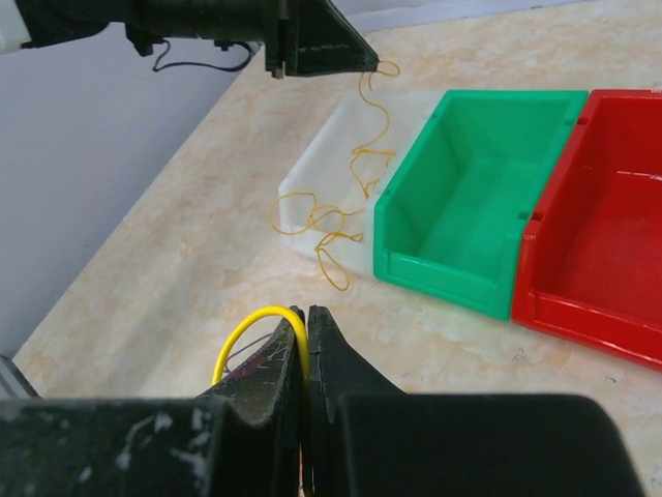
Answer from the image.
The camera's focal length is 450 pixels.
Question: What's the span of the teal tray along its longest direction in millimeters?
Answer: 183 millimetres

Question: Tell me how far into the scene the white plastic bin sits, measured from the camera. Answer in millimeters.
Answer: 472 millimetres

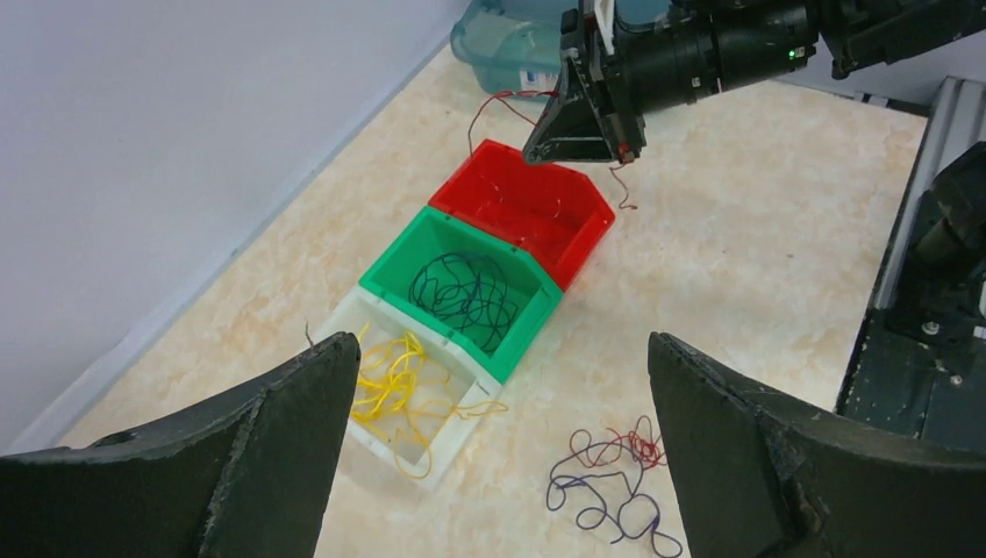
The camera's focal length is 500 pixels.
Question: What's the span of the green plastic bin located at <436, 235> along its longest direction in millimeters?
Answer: 184 millimetres

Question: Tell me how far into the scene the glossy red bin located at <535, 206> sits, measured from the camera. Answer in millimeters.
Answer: 642 millimetres

